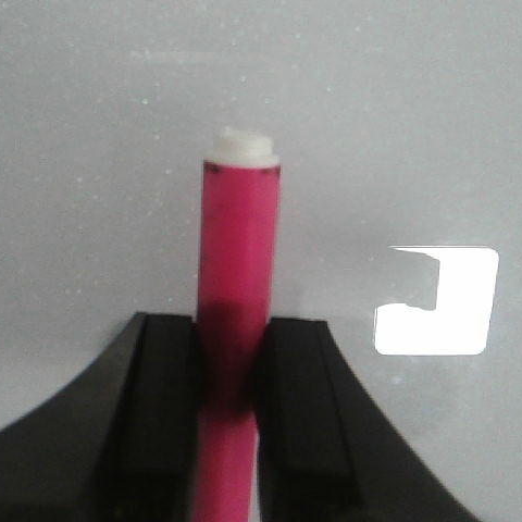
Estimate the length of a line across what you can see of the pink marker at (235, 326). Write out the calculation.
Actual size ≈ 1.3 cm
Endpoints: (197, 324), (265, 328)
Size in the image = √((265 - 197)² + (328 - 324)²) = 68 px
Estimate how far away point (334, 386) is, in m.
0.091
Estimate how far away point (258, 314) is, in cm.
10.4
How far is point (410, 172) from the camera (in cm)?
11.9
